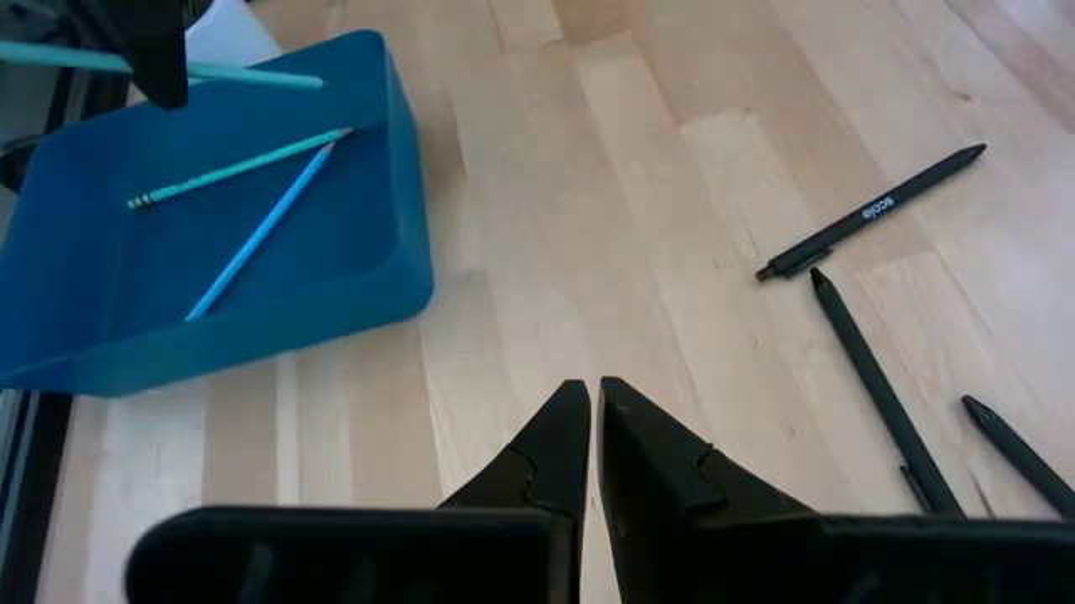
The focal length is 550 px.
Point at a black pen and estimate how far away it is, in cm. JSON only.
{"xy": [812, 249], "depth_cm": 28.8}
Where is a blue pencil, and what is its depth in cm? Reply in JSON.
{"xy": [319, 160], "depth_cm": 39.0}
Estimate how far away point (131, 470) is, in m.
0.322
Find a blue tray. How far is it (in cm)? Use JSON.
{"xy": [110, 269], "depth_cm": 39.0}
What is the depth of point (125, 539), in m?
0.304
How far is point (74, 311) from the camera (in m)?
0.359
